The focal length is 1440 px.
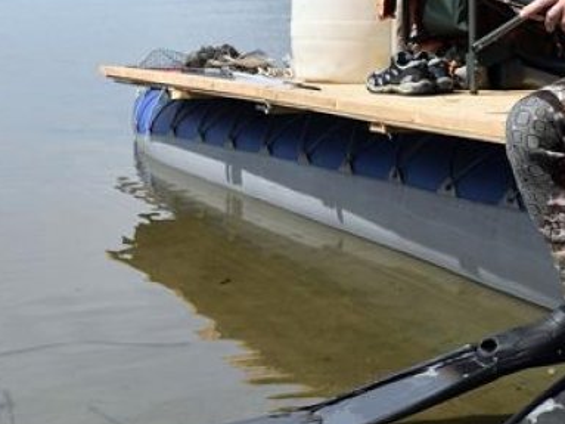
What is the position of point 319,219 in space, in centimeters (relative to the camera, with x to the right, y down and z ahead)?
(22, 4, 851)

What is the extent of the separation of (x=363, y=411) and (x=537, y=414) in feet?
2.62

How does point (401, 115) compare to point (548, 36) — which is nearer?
point (401, 115)

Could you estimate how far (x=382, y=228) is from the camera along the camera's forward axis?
7.80m

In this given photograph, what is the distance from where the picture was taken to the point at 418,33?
7836 millimetres

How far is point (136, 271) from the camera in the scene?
7.98m

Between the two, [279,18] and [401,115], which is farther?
[279,18]

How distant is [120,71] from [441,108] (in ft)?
15.3

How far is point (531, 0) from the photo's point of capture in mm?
4647

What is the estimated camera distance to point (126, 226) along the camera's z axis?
9.10 m

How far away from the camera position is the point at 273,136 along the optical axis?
9.03 metres

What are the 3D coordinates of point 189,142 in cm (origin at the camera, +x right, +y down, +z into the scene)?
(-67, -50, 1033)

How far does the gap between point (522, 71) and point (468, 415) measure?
276 cm

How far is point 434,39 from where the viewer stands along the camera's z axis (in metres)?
7.81

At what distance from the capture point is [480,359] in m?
4.87

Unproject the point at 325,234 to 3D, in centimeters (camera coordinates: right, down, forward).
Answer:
(25, 13, 838)

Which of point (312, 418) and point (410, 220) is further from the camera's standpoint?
point (410, 220)

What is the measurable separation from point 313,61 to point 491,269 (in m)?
2.06

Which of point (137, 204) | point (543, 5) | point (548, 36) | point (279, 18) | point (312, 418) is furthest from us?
point (279, 18)

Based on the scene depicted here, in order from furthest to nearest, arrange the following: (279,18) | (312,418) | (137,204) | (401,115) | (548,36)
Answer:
(279,18)
(137,204)
(548,36)
(401,115)
(312,418)

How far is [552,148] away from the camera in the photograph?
15.5 feet

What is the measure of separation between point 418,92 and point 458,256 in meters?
0.84

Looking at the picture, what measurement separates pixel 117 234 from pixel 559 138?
4.60 meters
